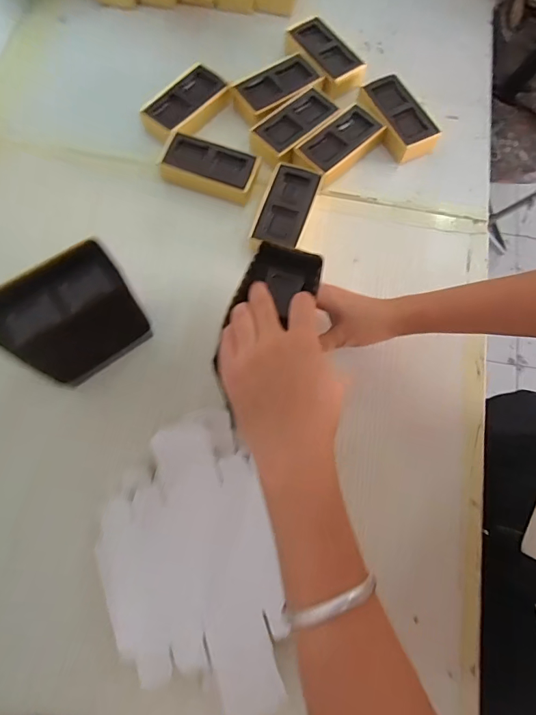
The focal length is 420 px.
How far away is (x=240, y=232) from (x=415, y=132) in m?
0.260

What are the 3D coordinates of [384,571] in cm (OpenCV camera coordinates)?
(11.9, 21.8, 42.8)

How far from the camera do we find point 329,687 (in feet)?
0.754

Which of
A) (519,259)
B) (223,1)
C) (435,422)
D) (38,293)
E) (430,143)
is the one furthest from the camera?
(519,259)

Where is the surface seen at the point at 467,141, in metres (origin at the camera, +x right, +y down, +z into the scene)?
(0.275, -0.298, 0.577)

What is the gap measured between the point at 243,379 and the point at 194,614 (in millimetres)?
241

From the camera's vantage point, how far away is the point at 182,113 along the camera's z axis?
0.560 metres

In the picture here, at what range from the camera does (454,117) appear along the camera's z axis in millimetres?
587

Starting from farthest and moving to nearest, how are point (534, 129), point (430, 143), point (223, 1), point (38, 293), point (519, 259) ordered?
point (519, 259)
point (534, 129)
point (223, 1)
point (430, 143)
point (38, 293)

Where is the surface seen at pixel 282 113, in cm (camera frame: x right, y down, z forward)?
(1.9, -31.7, 54.5)

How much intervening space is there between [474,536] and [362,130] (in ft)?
1.632

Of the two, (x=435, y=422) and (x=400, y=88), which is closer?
(x=435, y=422)

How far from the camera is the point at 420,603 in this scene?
0.412 meters

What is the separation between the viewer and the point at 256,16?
0.629 meters

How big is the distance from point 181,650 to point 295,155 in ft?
1.775

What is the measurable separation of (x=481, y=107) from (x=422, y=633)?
66.4 centimetres

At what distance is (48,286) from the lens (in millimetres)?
362

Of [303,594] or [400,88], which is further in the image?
[400,88]

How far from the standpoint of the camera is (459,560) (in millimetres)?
428

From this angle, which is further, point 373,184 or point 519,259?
point 519,259

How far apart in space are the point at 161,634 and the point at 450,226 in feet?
1.800

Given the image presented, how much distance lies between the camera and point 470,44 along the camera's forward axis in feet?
2.061

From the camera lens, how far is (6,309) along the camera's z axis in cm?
35.2
